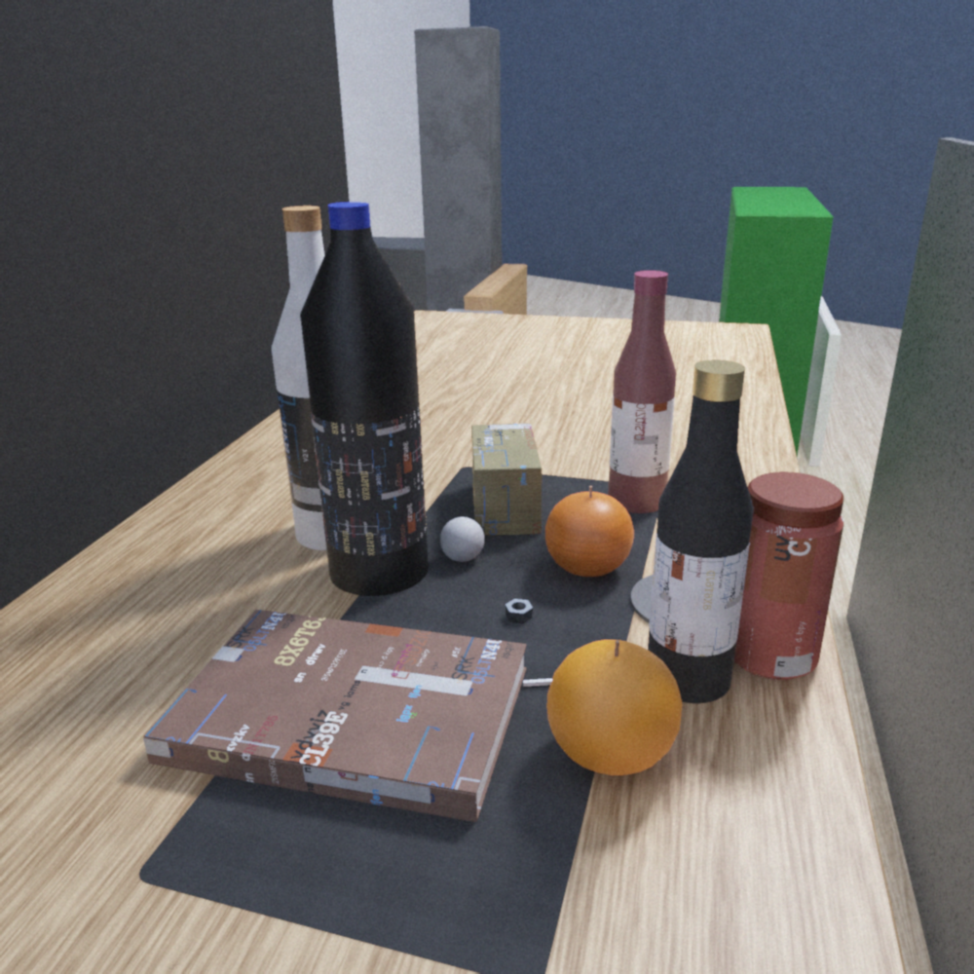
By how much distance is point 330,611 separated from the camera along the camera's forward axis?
27.15 inches

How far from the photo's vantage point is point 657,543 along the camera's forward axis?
554 millimetres

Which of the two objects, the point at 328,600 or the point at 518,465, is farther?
the point at 518,465

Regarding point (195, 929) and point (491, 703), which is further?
point (491, 703)

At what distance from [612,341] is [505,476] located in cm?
72.1

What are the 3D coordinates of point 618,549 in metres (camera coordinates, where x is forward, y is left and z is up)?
(0.699, -0.110, -0.052)

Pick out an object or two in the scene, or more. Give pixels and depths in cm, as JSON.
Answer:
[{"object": "jar", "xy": [788, 574], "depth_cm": 55.6}, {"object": "book", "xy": [348, 712], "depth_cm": 54.2}]

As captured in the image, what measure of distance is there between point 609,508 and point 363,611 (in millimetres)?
221

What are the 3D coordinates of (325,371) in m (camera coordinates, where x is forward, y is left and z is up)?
(0.631, 0.122, 0.087)

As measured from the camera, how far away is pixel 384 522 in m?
0.681

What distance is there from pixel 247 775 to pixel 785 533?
374 millimetres

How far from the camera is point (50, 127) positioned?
0.872 m

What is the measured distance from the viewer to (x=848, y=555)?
1.948m

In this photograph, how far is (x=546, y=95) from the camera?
4583 mm

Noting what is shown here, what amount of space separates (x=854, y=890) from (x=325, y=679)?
34.1cm

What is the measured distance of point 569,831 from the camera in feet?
1.569

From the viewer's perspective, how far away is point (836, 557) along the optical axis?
22.17 inches

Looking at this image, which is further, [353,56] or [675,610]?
[353,56]
